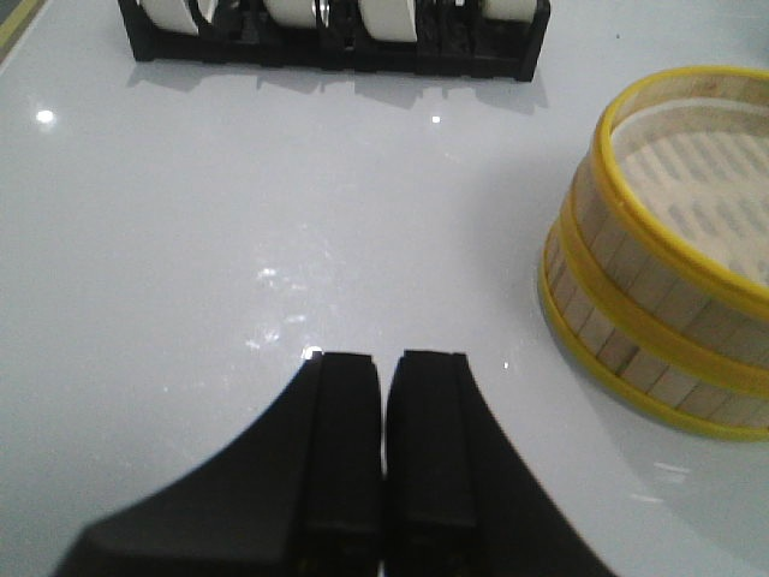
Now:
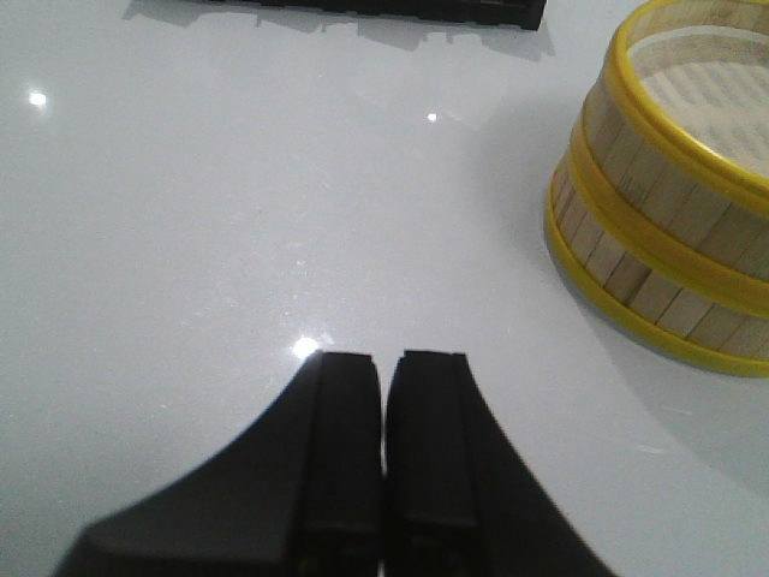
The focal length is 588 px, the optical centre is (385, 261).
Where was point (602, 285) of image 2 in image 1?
[594, 355]
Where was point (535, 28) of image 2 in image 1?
[528, 79]
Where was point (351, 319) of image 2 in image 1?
hidden
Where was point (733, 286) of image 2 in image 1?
[717, 368]
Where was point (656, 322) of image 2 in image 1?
[647, 392]
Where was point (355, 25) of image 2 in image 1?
[352, 84]
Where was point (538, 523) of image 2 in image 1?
on the gripper
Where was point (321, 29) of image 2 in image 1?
[320, 89]
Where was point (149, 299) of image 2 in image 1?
[162, 381]
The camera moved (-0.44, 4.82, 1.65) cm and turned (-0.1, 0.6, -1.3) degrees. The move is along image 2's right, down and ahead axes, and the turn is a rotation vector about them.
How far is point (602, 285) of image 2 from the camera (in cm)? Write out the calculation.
In image 1: (594, 355)
Lens distortion: small
Corrected for the turn = (594, 355) rotated by (0.1, -0.6, 1.3) degrees = (585, 358)
Shift in y = 358 - 285 = 73 px
Pixels from centre = 358 - 261 = 97 px
Depth = (focal length × move down - pixels from centre × move ahead) / shift = (588 × 4.82 - 97 × 1.65) / 73 = (2834.16 - 160.05) / 73 = 2674.11 / 73 = 36.6 cm
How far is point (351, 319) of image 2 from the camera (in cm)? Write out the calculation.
In image 1: hidden, so can't triangulate
Depth by eye ≈ 35.3 cm
